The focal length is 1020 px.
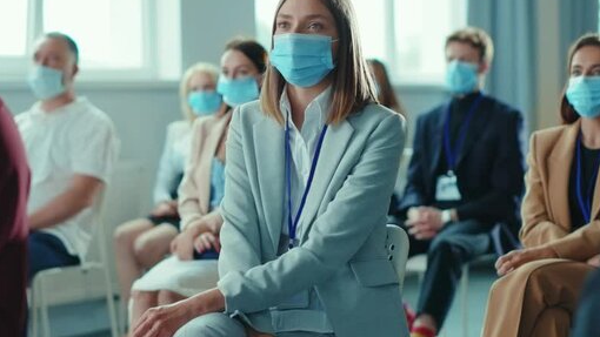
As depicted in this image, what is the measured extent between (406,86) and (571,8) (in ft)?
5.21

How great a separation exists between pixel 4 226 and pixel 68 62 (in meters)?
2.86

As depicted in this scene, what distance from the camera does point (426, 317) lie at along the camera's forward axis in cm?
388

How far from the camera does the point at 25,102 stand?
455cm

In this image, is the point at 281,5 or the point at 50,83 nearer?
the point at 281,5

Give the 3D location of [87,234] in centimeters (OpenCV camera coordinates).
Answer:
(-82, 25, 394)

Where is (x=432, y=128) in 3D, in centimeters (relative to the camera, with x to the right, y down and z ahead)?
(58, -18, 451)

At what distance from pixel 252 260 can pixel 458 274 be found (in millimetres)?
1852

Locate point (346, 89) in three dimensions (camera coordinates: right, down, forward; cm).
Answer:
(11, -18, 236)

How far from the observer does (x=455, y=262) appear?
3.93m

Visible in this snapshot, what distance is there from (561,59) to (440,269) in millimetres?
3850

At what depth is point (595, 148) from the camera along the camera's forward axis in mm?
3293

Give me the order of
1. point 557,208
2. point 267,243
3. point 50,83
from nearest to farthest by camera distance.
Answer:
1. point 267,243
2. point 557,208
3. point 50,83

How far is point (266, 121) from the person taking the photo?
237 centimetres

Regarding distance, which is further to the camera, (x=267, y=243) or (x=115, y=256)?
(x=115, y=256)

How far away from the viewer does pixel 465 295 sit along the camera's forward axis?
4.14m

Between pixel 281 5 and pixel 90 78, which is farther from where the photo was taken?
pixel 90 78

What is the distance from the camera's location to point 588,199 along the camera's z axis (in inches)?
128

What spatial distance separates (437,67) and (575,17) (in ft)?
3.61

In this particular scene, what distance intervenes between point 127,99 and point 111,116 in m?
0.13

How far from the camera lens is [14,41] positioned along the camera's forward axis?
4.83m

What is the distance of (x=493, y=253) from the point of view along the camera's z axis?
4.13 m

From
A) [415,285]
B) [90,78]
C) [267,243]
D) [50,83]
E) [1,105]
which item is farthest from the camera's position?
[415,285]
